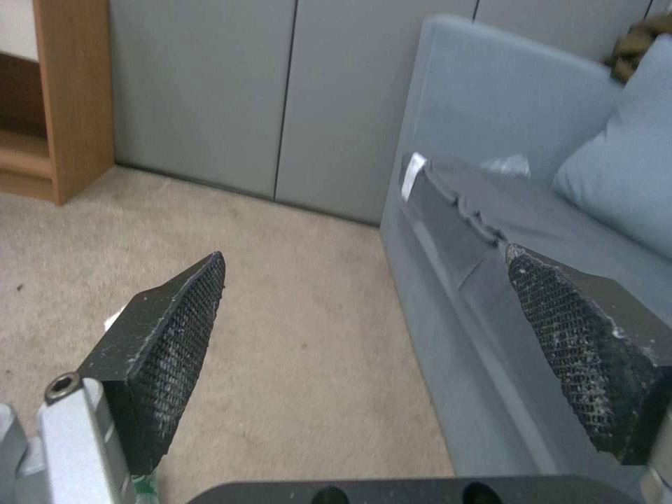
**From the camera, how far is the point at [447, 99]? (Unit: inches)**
Around 35.7 in.

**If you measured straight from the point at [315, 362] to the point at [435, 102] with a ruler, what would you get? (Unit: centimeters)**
roughly 62.0 cm

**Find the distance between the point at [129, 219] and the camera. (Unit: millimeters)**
Maybe 794 mm.

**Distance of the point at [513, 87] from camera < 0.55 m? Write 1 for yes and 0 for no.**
0

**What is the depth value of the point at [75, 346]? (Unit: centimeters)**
Maybe 49.9 cm.

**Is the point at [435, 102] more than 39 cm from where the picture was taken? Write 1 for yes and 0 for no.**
1

